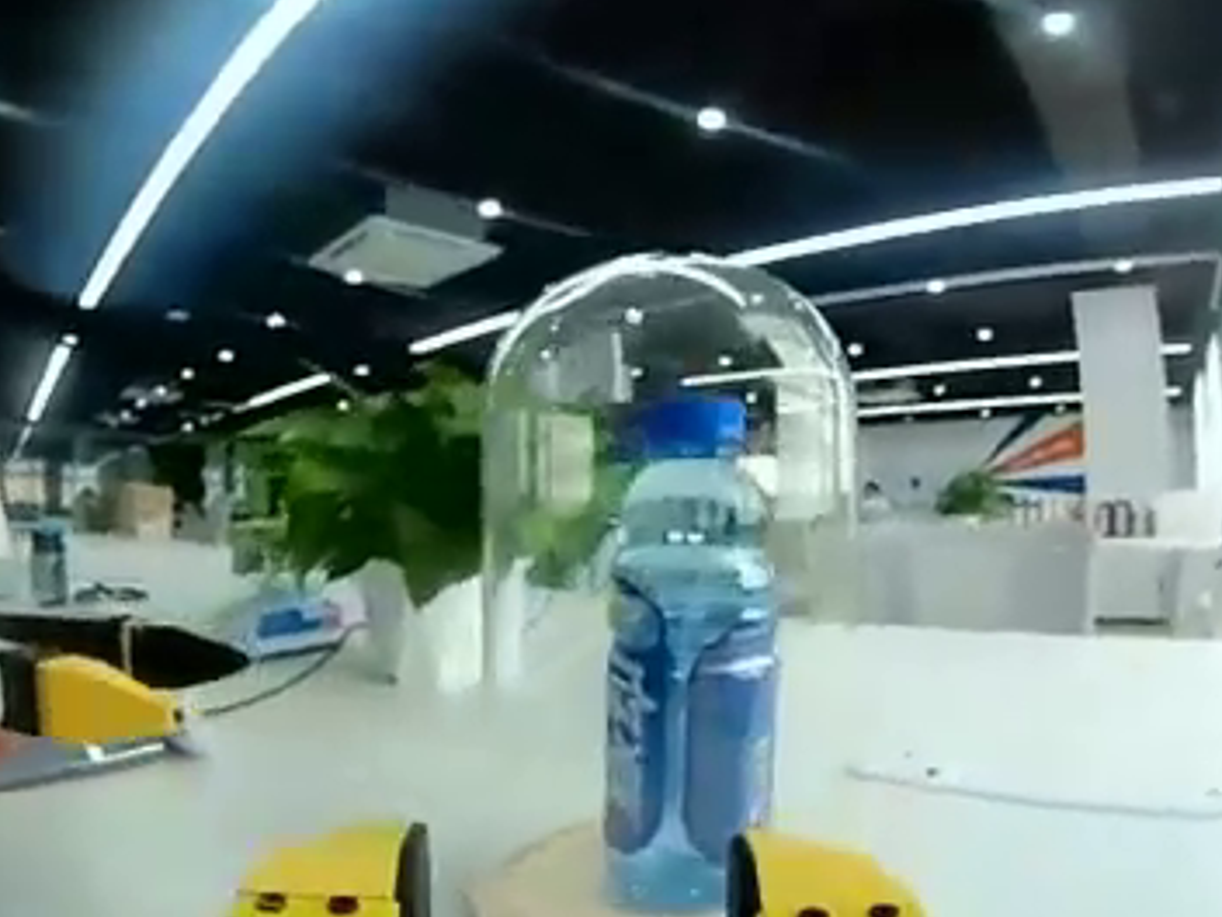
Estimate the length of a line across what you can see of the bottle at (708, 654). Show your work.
Physical size ≈ 6.3 cm
Endpoints: (612, 652), (776, 657)
Apparent size = sqrt((776 - 612)^2 + (657 - 652)^2) = 164 px
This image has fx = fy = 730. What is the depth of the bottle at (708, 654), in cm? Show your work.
Depth = focal length * physical size / apparent size = 730 * 6.3 / 164 = 28.0 cm
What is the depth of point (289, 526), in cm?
62.6
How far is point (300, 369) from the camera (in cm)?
506.8
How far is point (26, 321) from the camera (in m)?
4.436
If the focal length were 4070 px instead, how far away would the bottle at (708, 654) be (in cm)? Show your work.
Depth = focal length * physical size / apparent size = 4070 * 6.3 / 164 = 156.3 cm
